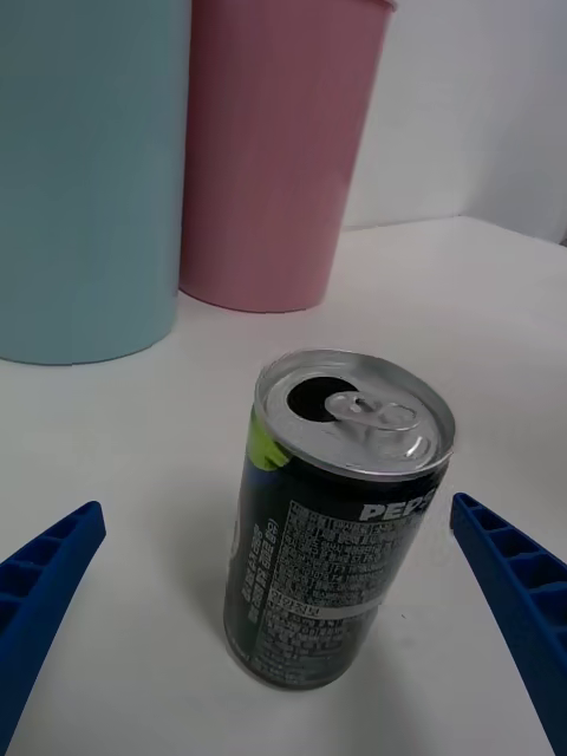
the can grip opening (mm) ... 49
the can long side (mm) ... 112
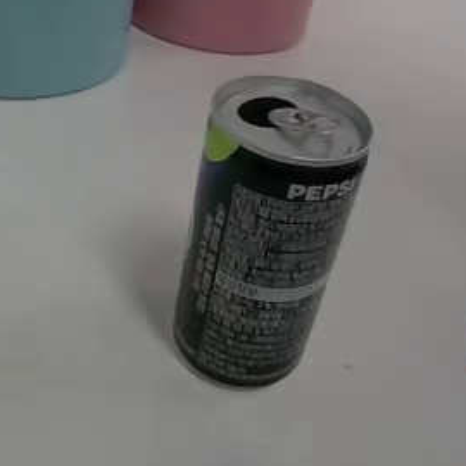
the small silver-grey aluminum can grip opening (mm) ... 49
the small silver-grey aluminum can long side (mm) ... 114
